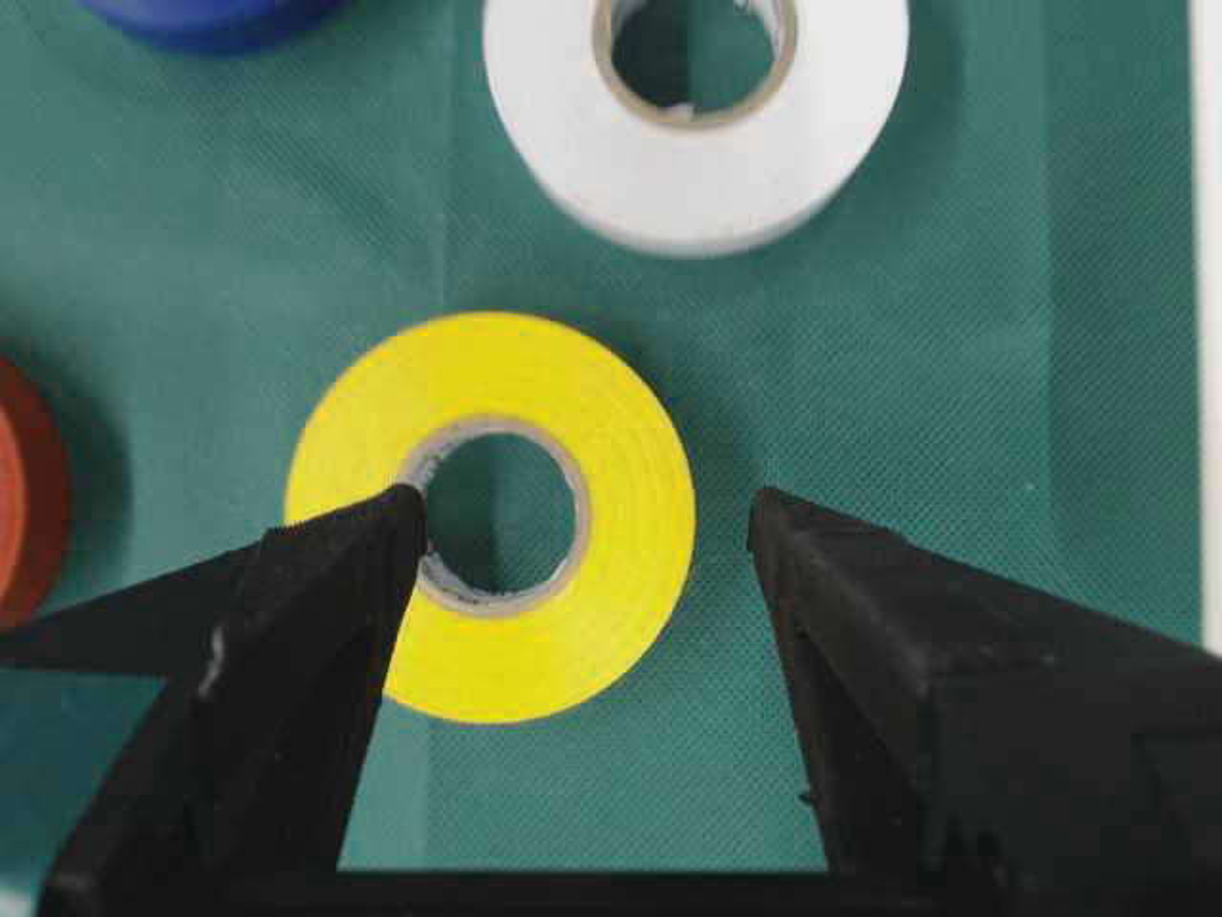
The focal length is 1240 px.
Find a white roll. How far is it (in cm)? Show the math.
Location: (697, 153)
Opposite edges: (506, 127), (883, 127)
Apparent size = 883 − 506 = 377 px
Physical size ≈ 6.7 cm
Distance from the camera = focal length × physical size / apparent size = 1240 × 6.7 / 377 = 22.0 cm
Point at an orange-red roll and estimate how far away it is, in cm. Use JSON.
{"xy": [31, 499], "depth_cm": 22.9}
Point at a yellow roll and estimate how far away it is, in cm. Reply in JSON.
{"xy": [613, 421], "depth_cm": 22.0}
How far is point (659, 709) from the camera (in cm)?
23.8
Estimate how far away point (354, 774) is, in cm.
13.6
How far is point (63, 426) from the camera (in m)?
0.24
